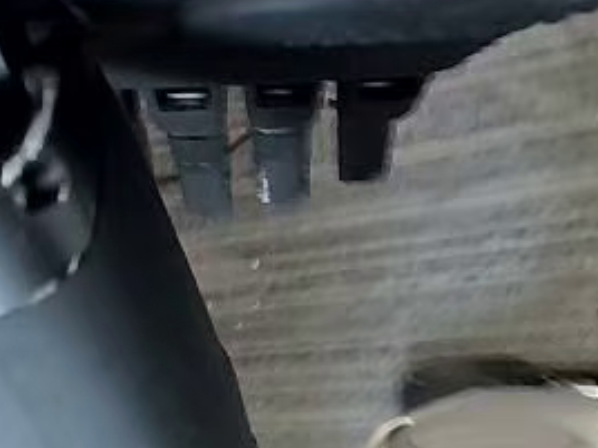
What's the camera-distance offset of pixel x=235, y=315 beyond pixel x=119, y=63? roughly 57.5 cm
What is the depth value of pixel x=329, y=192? roughly 64.3 cm
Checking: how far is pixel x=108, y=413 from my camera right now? roughly 7.0 cm
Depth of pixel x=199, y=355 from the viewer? roughly 8.1 cm
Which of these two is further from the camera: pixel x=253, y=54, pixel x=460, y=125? pixel x=460, y=125
